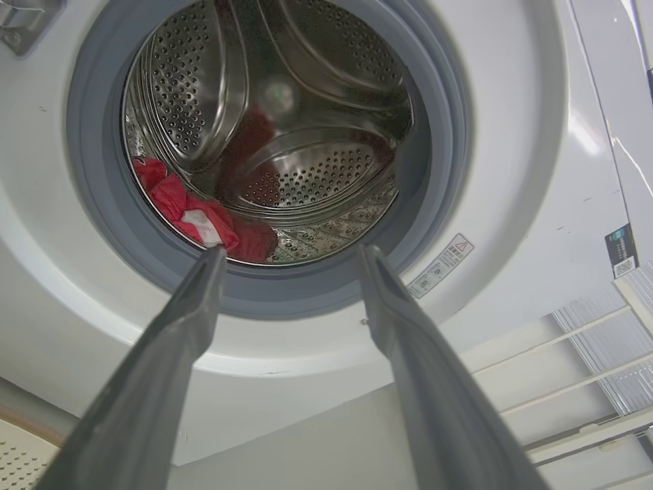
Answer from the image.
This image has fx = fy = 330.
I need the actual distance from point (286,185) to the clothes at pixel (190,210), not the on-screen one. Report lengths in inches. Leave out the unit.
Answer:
11.2
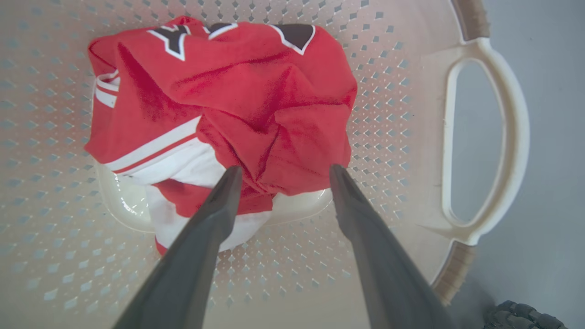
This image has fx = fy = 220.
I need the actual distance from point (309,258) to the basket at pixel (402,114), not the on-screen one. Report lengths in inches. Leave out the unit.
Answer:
6.1
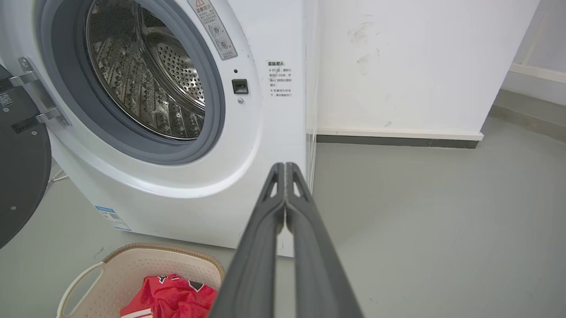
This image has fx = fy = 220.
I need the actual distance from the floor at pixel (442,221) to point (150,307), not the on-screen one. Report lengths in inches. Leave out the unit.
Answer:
31.6
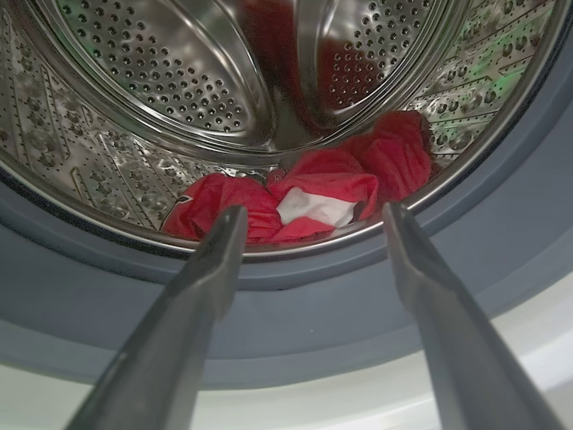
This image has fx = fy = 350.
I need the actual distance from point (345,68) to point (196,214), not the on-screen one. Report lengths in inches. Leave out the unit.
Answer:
11.9
